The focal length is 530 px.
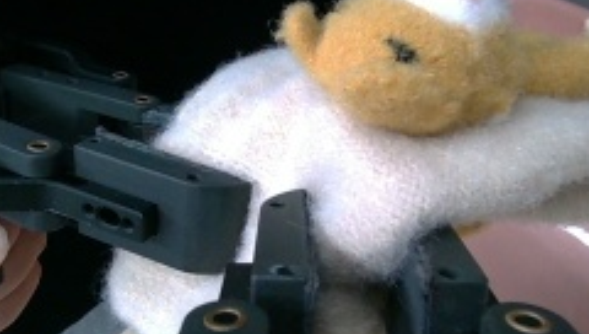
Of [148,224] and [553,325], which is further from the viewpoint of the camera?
[148,224]

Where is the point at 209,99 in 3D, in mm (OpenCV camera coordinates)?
(-22, -18, 140)

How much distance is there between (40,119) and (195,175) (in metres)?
0.073

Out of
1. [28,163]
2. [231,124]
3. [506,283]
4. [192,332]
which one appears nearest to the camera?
[192,332]

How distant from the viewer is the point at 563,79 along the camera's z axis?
3.99 inches

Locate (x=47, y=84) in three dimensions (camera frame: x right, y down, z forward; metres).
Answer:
(-0.073, -0.024, 0.158)

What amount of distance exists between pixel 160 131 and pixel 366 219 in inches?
3.26

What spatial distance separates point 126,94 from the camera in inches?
6.32

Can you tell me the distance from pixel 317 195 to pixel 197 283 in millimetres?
52

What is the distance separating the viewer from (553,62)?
0.332 feet

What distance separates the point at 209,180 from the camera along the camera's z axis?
117mm

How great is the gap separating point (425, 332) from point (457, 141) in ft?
0.110

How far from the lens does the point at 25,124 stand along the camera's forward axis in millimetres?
165

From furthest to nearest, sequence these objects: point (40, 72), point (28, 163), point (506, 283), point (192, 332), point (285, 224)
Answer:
point (506, 283)
point (40, 72)
point (28, 163)
point (285, 224)
point (192, 332)

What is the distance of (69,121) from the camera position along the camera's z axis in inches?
6.35

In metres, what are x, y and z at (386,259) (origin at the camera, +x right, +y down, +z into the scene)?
(0.015, 0.015, 0.087)

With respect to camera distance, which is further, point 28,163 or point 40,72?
point 40,72

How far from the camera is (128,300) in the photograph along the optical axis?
139 mm

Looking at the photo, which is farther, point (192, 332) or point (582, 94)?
point (582, 94)

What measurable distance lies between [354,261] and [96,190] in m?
0.063

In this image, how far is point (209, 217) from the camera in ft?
0.382

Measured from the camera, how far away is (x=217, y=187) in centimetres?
11.5

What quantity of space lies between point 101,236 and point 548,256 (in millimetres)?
235
